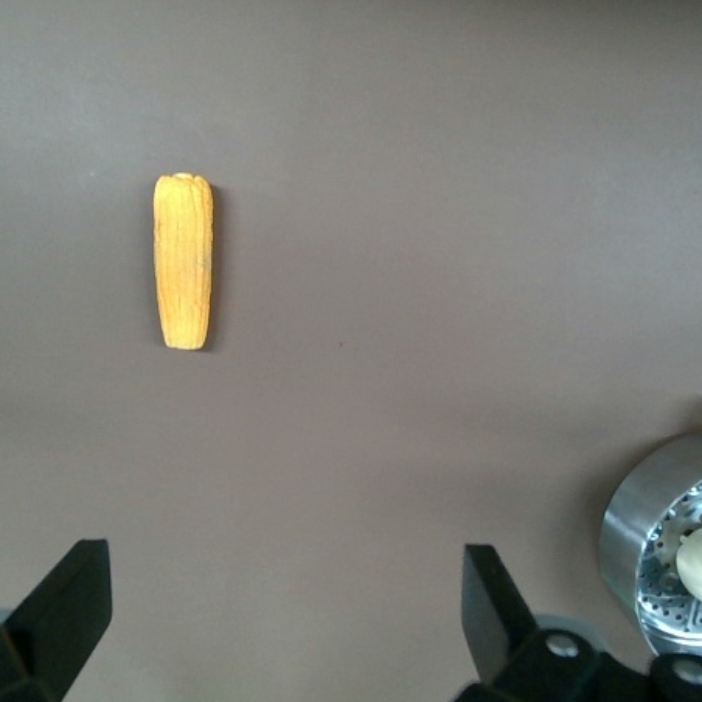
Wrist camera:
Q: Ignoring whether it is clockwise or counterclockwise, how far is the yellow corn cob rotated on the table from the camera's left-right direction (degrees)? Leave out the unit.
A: 88
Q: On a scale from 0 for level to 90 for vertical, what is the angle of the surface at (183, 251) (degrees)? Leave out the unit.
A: 6
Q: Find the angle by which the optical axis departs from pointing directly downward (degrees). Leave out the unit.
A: 10
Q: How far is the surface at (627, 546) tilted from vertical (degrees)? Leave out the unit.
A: 3
